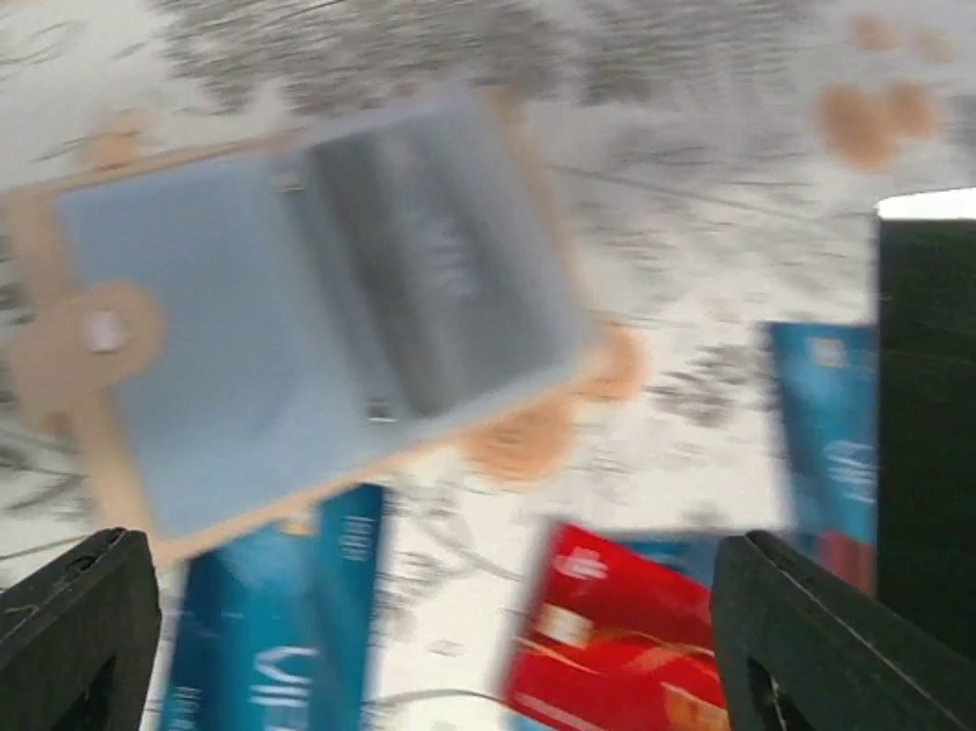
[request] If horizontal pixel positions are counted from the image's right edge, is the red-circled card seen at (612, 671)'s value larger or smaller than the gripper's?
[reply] smaller
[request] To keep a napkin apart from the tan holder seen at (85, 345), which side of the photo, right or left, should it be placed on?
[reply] right
